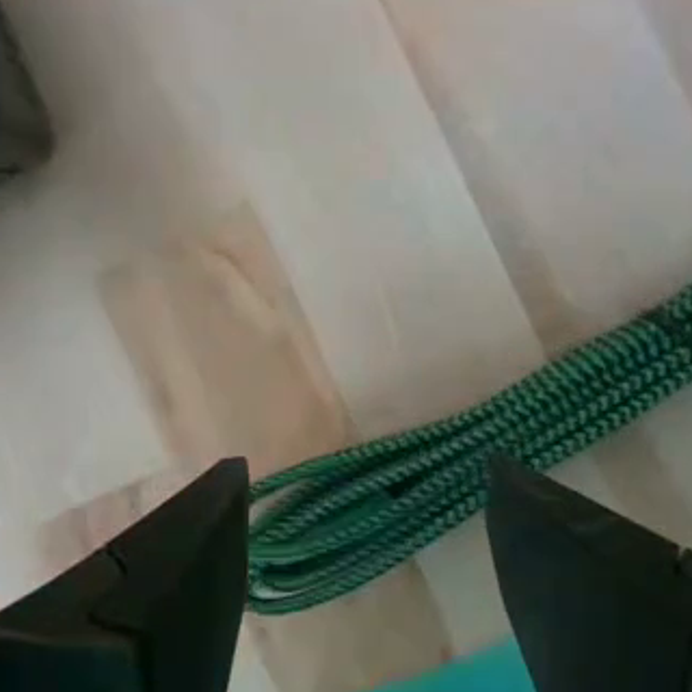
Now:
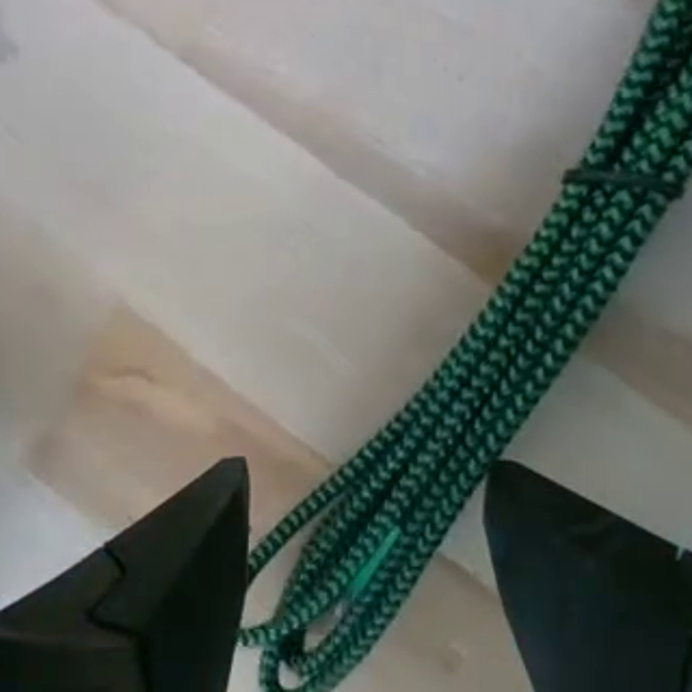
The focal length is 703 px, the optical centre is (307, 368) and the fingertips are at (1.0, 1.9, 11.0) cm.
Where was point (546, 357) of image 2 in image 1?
[566, 442]
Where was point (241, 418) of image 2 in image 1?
[298, 340]
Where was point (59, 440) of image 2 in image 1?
[136, 278]
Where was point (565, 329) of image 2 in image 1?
[589, 429]
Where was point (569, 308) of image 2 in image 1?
[600, 416]
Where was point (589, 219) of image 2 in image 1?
[652, 355]
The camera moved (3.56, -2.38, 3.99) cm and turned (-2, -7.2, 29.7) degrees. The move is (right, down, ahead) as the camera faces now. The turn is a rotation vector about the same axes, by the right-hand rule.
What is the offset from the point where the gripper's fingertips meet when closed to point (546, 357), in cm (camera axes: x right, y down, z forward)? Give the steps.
Match in image 1: (566, 442)
Lens distortion: small
Corrected for the turn = (566, 442) rotated by (2, 7.2, -29.7) degrees = (665, 253)
Shift in x = 665 − 546 = 119 px
Pixels from centre = 665 − 307 = 358 px
Depth = (focal length × move right − pixels from centre × move ahead) / shift = (703 × 3.56 − 358 × 3.99) / 119 = (2502.68 − 1428.42) / 119 = 1074.26 / 119 = 9.0 cm
Right of the camera = (x − centre x) × depth / focal length = (546 − 307) × 9.0 / 703 = 3.1 cm
Down from the camera = (y − centre y) × depth / focal length = (357 − 368) × 9.0 / 703 = -0.1 cm
Offset = (right, down, depth) − fingertips = (3.1, -0.1, 9.0) − (1.0, 1.9, 11.0) = (2.1, -2.0, -2.0) cm
Between the fingers? no
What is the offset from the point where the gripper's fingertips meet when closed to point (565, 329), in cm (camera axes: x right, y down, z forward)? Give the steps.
Match in image 1: (589, 429)
Lens distortion: small
Corrected for the turn = (589, 429) rotated by (2, 7.2, -29.7) degrees = (680, 228)
Shift in x = 680 − 565 = 115 px
Pixels from centre = 680 − 307 = 373 px
Depth = (focal length × move right − pixels from centre × move ahead) / shift = (703 × 3.56 − 373 × 3.99) / 115 = (2502.68 − 1488.27) / 115 = 1014.41 / 115 = 8.8 cm
Right of the camera = (x − centre x) × depth / focal length = (565 − 307) × 8.8 / 703 = 3.2 cm
Down from the camera = (y − centre y) × depth / focal length = (329 − 368) × 8.8 / 703 = -0.5 cm
Offset = (right, down, depth) − fingertips = (3.2, -0.5, 8.8) − (1.0, 1.9, 11.0) = (2.2, -2.4, -2.2) cm
Between the fingers? no
